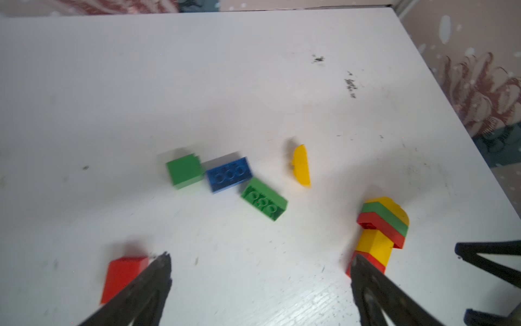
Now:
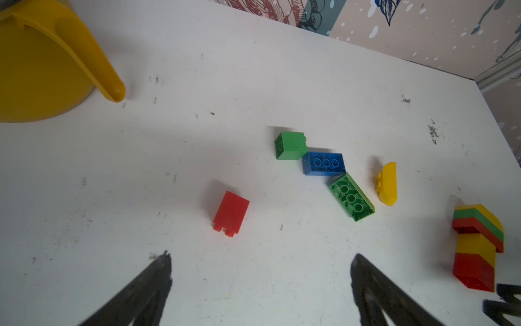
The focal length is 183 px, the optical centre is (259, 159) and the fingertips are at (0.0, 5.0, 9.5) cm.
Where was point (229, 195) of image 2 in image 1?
[114, 264]
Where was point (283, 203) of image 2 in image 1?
[193, 234]
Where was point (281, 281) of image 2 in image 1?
[206, 314]
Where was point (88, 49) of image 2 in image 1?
out of view
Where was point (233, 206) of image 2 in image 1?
[121, 274]
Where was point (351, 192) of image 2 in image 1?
[261, 197]
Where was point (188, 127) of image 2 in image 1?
[55, 197]
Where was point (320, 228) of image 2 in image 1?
[240, 243]
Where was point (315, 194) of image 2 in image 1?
[228, 208]
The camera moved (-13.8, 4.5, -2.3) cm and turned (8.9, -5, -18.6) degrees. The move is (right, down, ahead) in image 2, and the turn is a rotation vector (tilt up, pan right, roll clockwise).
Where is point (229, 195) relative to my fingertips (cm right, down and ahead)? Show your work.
Same point in image 1: (114, 264)
Lens distortion: small
Corrected for the turn = (114, 264) rotated by (-8.9, 5, 18.6) degrees = (98, 243)
Shift in x = 98 − 229 = -131 px
Pixels from centre = 98 − 259 = -161 px
Depth = (focal length × move right − pixels from centre × move ahead) / shift = (183 × (-13.8) − (-161) × (-2.3)) / (-131) = (-2525.4 − 370.3) / (-131) = -2895.7 / (-131) = 22.1 cm
Right of the camera ≈ -3.6 cm
Down from the camera ≈ 4.1 cm
From the fingertips = (right, down, depth) − fingertips = (-3.6, 4.1, 22.1) − (0.0, 5.0, 9.5) = (-3.6, -0.9, 12.6) cm
Is that point where the fingertips would close? no
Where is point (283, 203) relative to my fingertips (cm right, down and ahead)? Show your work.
Same point in image 1: (193, 234)
Lens distortion: small
Corrected for the turn = (193, 234) rotated by (-8.9, 5, 18.6) degrees = (181, 242)
Shift in x = 181 − 283 = -102 px
Pixels from centre = 181 − 259 = -78 px
Depth = (focal length × move right − pixels from centre × move ahead) / shift = (183 × (-13.8) − (-78) × (-2.3)) / (-102) = (-2525.4 − 179.4) / (-102) = -2704.8 / (-102) = 26.5 cm
Right of the camera ≈ 3.5 cm
Down from the camera ≈ 5.9 cm
From the fingertips = (right, down, depth) − fingertips = (3.5, 5.9, 26.5) − (0.0, 5.0, 9.5) = (3.5, 0.9, 17.0) cm
Is that point where the fingertips would close? no
